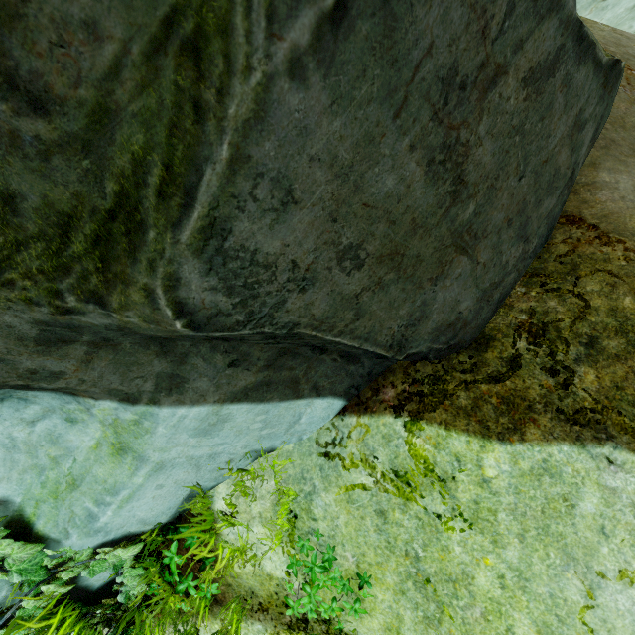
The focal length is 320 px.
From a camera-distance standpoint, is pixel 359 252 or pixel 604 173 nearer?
pixel 359 252

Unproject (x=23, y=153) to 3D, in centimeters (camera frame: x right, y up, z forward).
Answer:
(-81, 45, 88)

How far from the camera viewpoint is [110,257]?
101 centimetres

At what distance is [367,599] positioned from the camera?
83.9 inches

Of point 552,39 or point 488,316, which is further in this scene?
point 488,316

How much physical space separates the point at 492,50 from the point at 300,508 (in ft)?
8.57

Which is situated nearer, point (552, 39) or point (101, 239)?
point (101, 239)

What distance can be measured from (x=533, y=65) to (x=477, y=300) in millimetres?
1176

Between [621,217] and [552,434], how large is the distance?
1750 millimetres

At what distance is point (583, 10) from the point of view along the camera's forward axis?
600 cm

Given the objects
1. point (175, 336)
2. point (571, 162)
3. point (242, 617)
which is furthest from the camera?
point (242, 617)

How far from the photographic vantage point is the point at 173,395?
1.70 m

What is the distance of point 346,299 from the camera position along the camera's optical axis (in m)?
1.39

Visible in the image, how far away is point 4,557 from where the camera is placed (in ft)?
5.96

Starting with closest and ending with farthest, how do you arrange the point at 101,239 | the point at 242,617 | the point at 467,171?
the point at 101,239 < the point at 467,171 < the point at 242,617

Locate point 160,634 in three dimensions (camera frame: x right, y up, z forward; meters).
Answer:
(-1.08, -2.18, 2.18)

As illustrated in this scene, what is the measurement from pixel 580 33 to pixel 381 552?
115 inches

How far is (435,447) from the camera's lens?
2.10m

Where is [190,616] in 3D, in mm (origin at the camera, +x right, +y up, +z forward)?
(-840, -1986, 2107)

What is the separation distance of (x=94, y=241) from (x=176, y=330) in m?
0.37

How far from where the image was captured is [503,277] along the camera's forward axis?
2053mm

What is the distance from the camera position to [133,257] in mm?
993

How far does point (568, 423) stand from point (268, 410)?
74.9 inches
